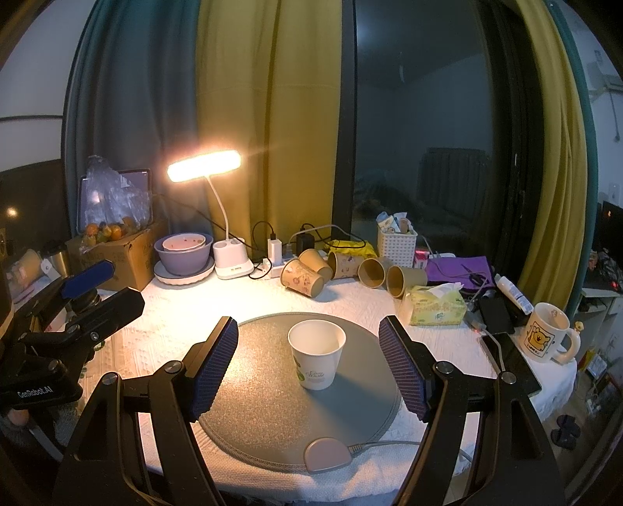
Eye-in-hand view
camera distance: pixel (275, 53) less than the mat at (273, 420)? -> nope
Between the cardboard box at (125, 253) and the white basket at (397, 245), which is at greater depth? -> white basket
Quick one: depth of the tissue pack at (436, 306)? [inches] Round it. -> 16
Which is nearer to the camera, would you say: the lit desk lamp at (205, 166) or pixel (323, 448)? -> pixel (323, 448)
distance from camera to pixel (321, 326)? [inches] Round it. -> 13
Figure out whether pixel (337, 415) or pixel (145, 196) is nearer the camera. -> pixel (337, 415)
